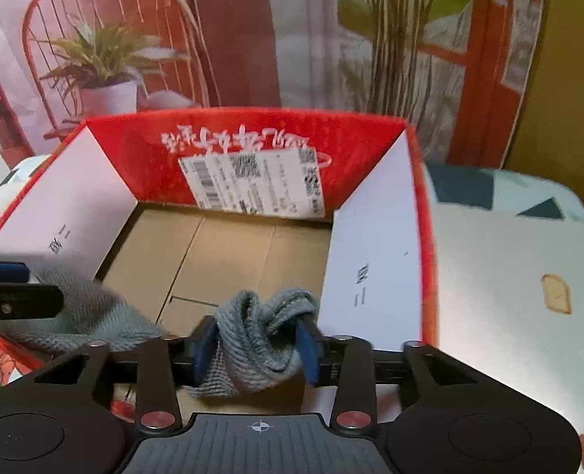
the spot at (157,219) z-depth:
0.349 m
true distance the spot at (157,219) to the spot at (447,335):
0.314 m
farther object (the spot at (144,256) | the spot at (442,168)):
the spot at (442,168)
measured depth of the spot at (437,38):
0.372 m
